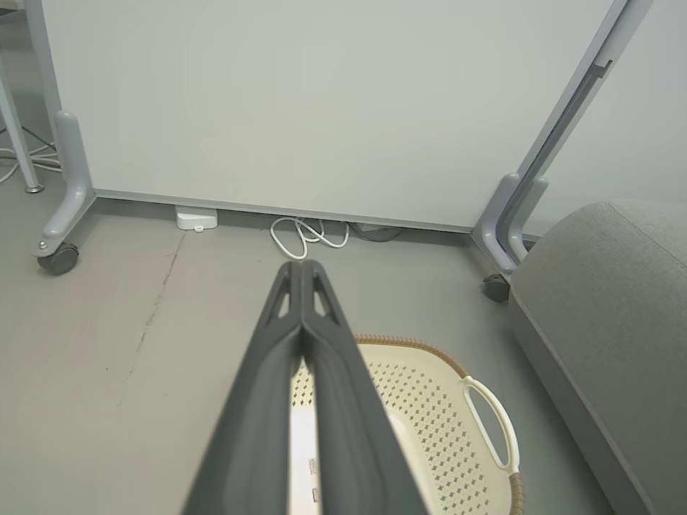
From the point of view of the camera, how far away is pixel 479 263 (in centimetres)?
94.2

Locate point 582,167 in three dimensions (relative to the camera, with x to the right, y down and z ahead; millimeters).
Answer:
(558, -211, 844)

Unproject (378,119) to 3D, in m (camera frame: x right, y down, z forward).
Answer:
(0.070, -0.274, 0.691)

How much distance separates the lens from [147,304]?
600 mm

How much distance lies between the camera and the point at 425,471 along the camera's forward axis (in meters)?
0.488

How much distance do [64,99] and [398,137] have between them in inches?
25.21

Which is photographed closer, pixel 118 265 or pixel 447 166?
pixel 118 265

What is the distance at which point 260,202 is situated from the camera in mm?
773

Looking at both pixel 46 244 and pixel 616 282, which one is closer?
pixel 616 282

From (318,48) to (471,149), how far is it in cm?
39.1

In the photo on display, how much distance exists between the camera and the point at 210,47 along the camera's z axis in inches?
21.92

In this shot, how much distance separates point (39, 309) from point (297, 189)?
0.530 m

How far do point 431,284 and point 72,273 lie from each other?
74.9 cm

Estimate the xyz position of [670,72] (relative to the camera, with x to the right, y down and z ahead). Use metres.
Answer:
(0.662, -0.374, 0.711)

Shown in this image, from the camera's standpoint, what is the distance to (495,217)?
898mm

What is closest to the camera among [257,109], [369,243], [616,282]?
[616,282]

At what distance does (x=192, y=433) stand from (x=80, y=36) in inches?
25.64

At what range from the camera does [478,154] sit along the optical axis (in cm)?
78.0

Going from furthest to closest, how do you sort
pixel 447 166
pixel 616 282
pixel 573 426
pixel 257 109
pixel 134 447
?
pixel 447 166 → pixel 257 109 → pixel 573 426 → pixel 616 282 → pixel 134 447

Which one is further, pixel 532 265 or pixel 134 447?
pixel 532 265

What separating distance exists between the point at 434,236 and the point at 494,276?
20.3cm

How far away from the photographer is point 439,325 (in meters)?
0.740

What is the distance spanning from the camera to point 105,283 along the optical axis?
60.9 cm
